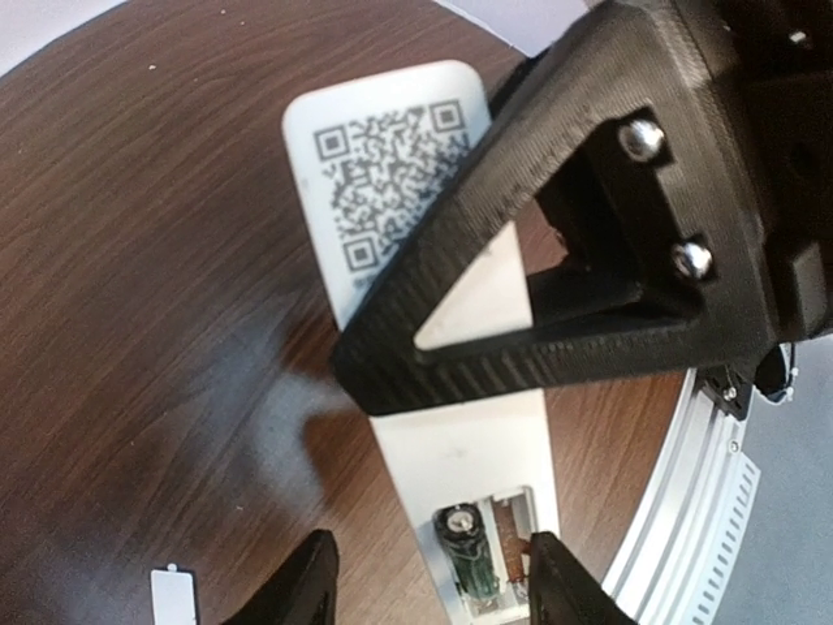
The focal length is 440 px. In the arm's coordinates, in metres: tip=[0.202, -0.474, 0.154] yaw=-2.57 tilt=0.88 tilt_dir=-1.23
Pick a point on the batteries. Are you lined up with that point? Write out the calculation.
Batteries: at (471, 557)
Going straight down, the gripper lands at: (431, 553)
Error right in the picture ≈ 0.010 m
Error up in the picture ≈ -0.002 m
Picture right, in the arm's axes = (cos(yaw), sin(yaw)) = (cos(-2.57), sin(-2.57)) = (-0.841, -0.541)
Picture up, in the arm's axes = (-sin(yaw), cos(yaw)) = (0.541, -0.841)
Move = error right * picture right + error up * picture up = 0.010 * (-0.841, -0.541) + (-0.002) * (0.541, -0.841) = (-0.009, -0.004) m
Goal = tip + move = (0.202, -0.474) + (-0.009, -0.004) = (0.193, -0.478) m
Distance to move = sqrt((-0.009)^2 + (-0.004)^2) = 0.010 m
Lined up (within 0.02 m)? 0.010 < 0.02, so yes
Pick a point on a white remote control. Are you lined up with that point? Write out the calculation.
White remote control: at (391, 168)
Going straight down, the gripper lands at: (431, 553)
Error right in the picture ≈ -0.021 m
Error up in the picture ≈ 0.061 m
Picture right, in the arm's axes = (cos(yaw), sin(yaw)) = (cos(-2.57), sin(-2.57)) = (-0.841, -0.541)
Picture up, in the arm's axes = (-sin(yaw), cos(yaw)) = (0.541, -0.841)
Move = error right * picture right + error up * picture up = -0.021 * (-0.841, -0.541) + 0.061 * (0.541, -0.841) = (0.051, -0.040) m
Goal = tip + move = (0.202, -0.474) + (0.051, -0.040) = (0.253, -0.514) m
Distance to move = sqrt(0.051^2 + (-0.040)^2) = 0.065 m
Lined up (within 0.02 m)? 0.065 >= 0.02, so no
